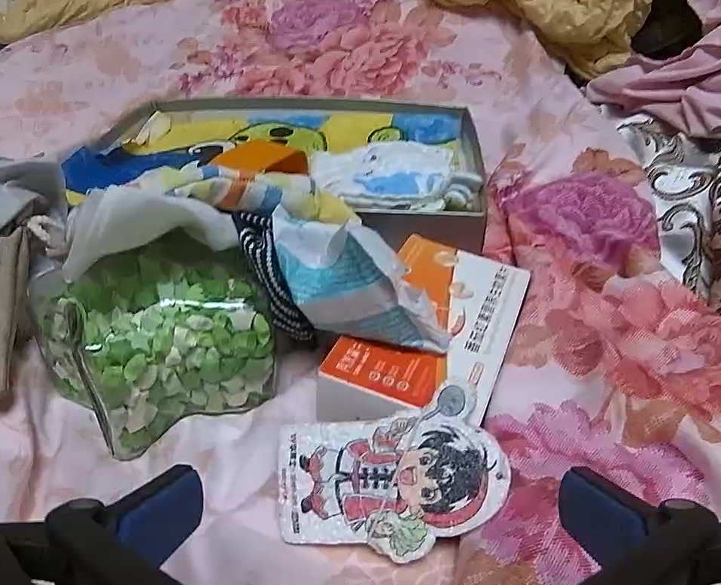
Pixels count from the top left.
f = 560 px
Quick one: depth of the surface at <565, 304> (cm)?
30.3 centimeters

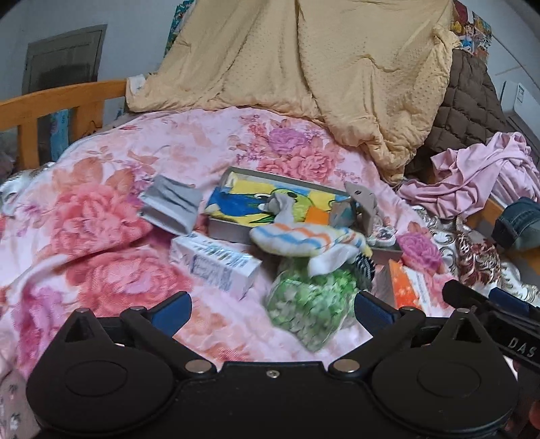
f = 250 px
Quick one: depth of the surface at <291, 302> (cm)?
27.9 centimeters

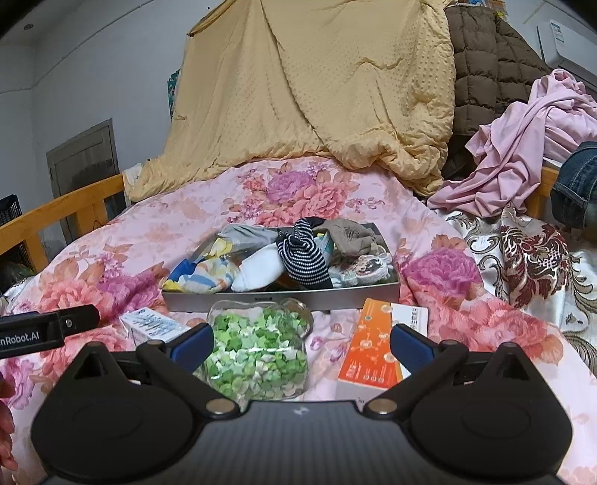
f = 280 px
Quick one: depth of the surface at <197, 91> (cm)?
100.9 centimeters

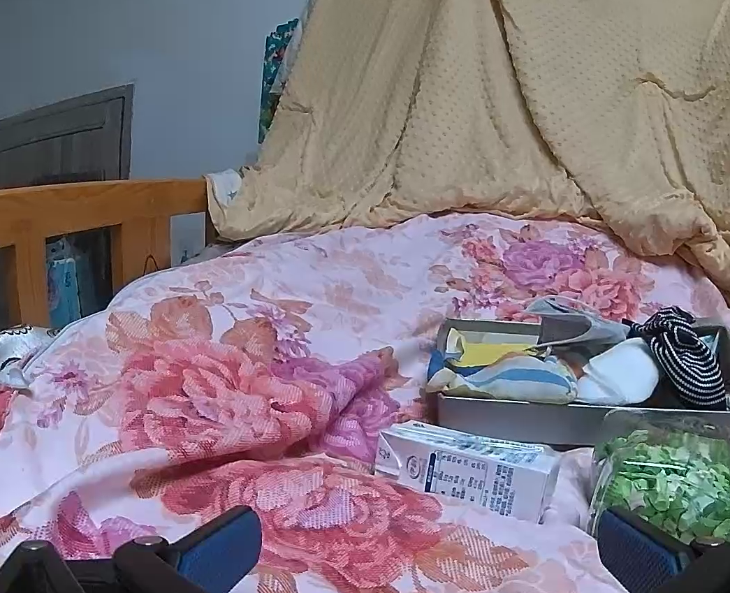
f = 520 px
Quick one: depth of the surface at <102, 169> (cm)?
155.5 centimeters

